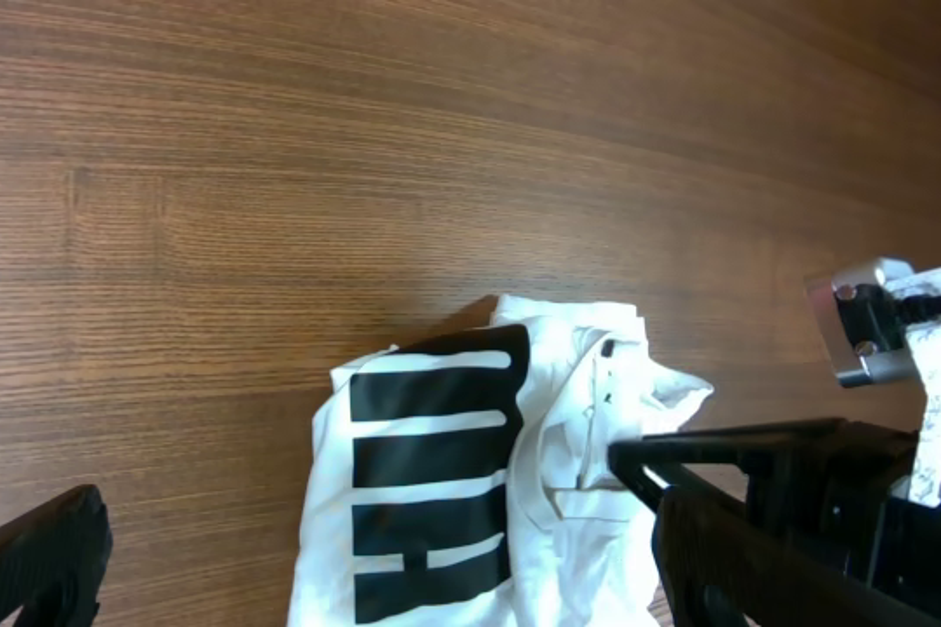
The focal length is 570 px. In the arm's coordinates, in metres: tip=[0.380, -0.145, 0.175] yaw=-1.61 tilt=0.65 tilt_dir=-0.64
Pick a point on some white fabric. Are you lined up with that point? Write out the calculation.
White fabric: at (596, 399)
Spot straight below the gripper: (227, 409)
Gap right in the image ≈ 0.154 m
Gap up in the image ≈ 0.007 m
Image right, in the arm's axes = (cos(yaw), sin(yaw)) = (cos(-1.61), sin(-1.61)) = (-0.039, -0.999)
Image up, in the arm's axes = (-sin(yaw), cos(yaw)) = (0.999, -0.039)
Move = gap right × image right + gap up × image up = 0.154 × (-0.039, -0.999) + 0.007 × (0.999, -0.039) = (0.001, -0.154) m
Goal = tip + move = (0.380, -0.145) + (0.001, -0.154) = (0.381, -0.299) m
Length of the move = √(0.001² + (-0.154)²) = 0.154 m
Lined up (within 0.02 m)? 0.154 ≥ 0.02, so no
